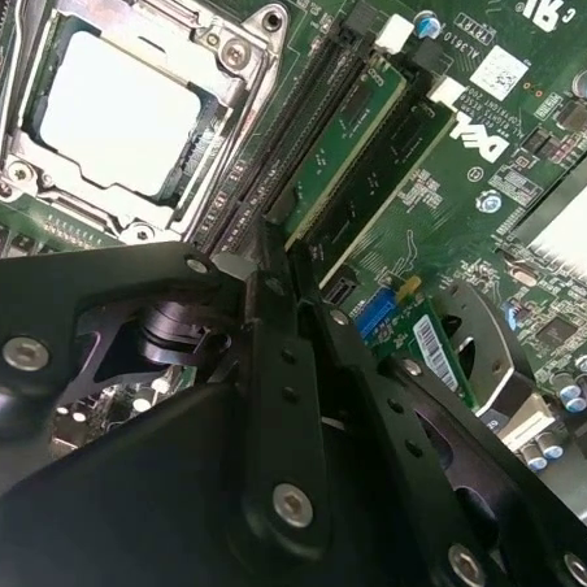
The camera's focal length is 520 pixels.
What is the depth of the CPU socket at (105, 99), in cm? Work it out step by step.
Physical size ≈ 7.7 cm
Opposite edges: (9, 75), (247, 135)
Size in the image = √((247 - 9)² + (135 - 75)²) = 245 px
Depth = focal length × physical size / size in the image = 520 × 7.7 / 245 = 16.3 cm
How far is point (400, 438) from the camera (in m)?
0.087
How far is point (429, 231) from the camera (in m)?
0.182
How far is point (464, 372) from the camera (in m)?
0.146
